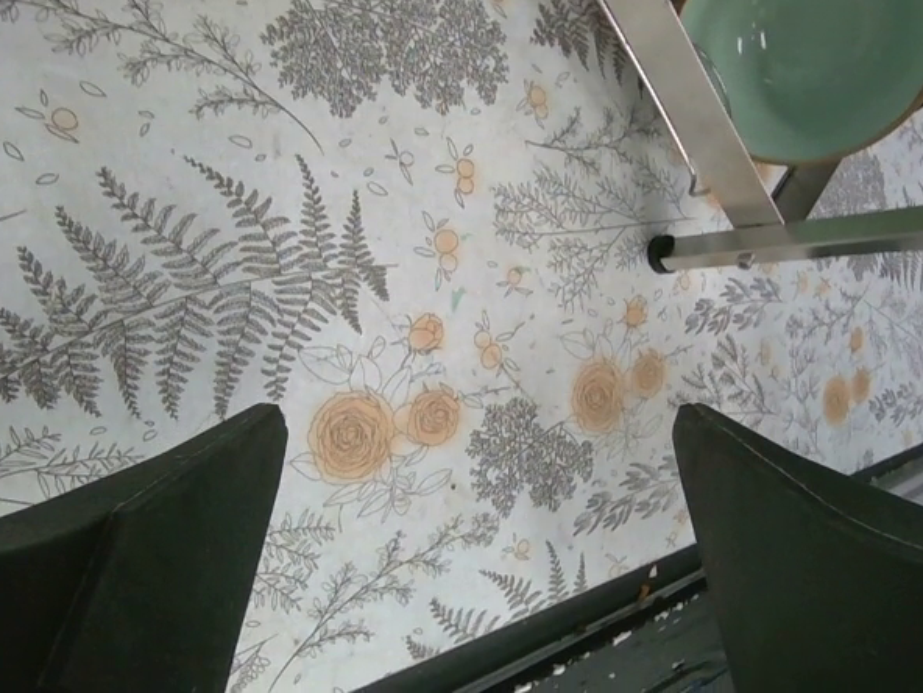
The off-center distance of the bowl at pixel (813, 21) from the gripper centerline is 159 mm to the right.
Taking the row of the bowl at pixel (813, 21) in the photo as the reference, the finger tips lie below it.
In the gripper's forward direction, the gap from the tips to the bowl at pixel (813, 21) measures 242 mm.
